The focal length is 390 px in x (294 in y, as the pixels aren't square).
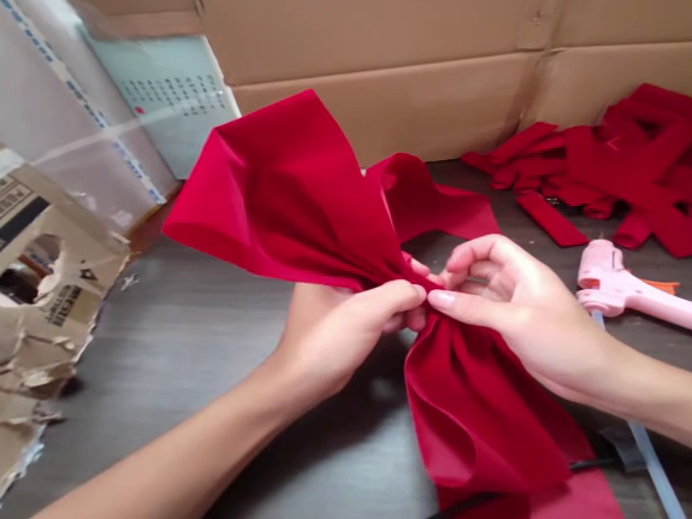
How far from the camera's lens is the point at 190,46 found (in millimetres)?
377

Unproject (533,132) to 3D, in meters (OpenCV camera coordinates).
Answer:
(0.235, -0.212, 0.463)

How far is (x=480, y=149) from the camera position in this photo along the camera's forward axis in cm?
52.2

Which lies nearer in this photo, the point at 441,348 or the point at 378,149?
the point at 441,348

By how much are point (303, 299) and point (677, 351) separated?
0.276m

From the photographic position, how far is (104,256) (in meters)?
0.392

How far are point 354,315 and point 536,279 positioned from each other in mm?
106

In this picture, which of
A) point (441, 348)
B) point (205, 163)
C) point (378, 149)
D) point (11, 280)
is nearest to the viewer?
point (205, 163)

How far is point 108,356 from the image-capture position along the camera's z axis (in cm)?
33.0

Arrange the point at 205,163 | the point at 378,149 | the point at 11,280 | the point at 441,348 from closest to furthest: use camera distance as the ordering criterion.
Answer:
the point at 205,163 → the point at 441,348 → the point at 11,280 → the point at 378,149

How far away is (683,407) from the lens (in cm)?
18.8

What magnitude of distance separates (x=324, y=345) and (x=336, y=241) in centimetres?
7.1

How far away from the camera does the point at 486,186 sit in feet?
1.578

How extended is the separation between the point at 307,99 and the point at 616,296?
294 millimetres

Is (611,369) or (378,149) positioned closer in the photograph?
(611,369)

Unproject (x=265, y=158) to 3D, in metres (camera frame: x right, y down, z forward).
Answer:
(-0.042, -0.069, 0.195)

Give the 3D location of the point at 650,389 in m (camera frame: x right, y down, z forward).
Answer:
(0.142, 0.079, 0.188)

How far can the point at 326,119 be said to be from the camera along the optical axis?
18.4cm

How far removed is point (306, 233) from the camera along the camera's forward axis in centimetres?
21.3

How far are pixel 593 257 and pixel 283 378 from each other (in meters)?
0.293

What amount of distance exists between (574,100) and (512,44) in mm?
137

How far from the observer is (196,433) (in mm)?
205

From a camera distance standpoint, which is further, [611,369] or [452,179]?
[452,179]
